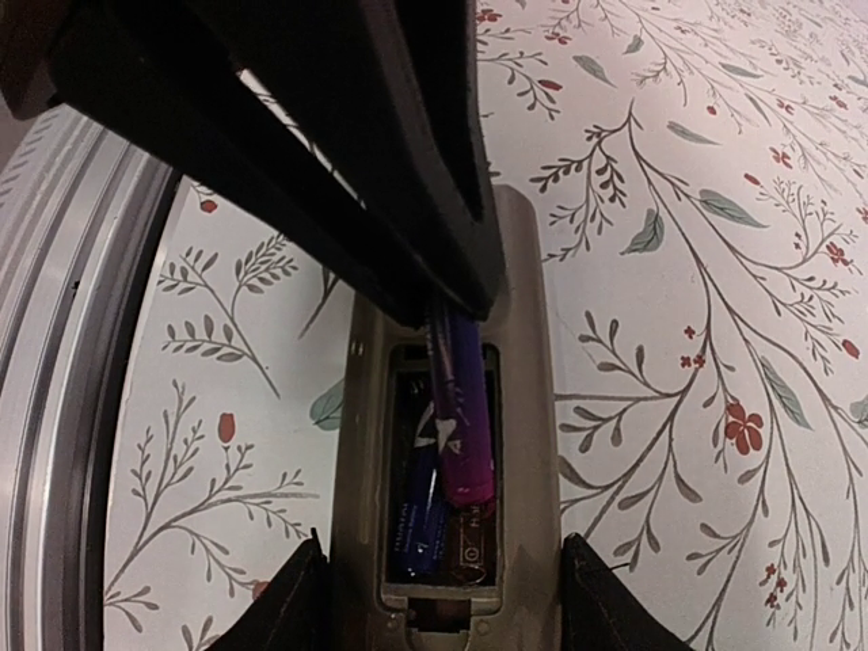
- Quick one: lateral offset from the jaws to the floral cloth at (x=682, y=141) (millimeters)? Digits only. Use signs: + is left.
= -107
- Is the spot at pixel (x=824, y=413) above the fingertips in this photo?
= yes
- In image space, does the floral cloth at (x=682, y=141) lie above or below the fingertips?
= above
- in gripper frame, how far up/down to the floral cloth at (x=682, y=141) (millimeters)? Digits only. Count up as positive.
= 85
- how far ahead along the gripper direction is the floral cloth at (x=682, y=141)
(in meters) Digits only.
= 0.126
